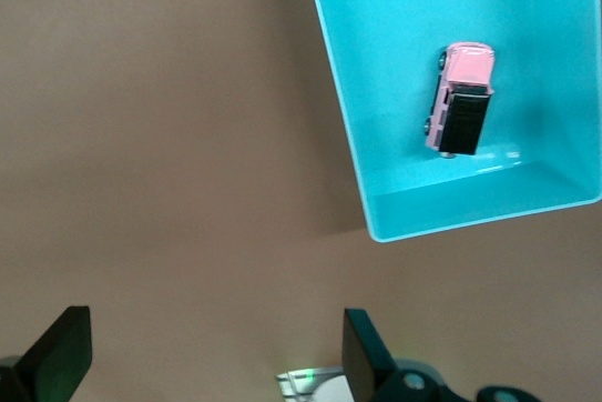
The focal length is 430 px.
Input: I need to know whether the pink jeep toy is less than 0.17 meters from the hand's fingertips. Return a boolean.
Output: false
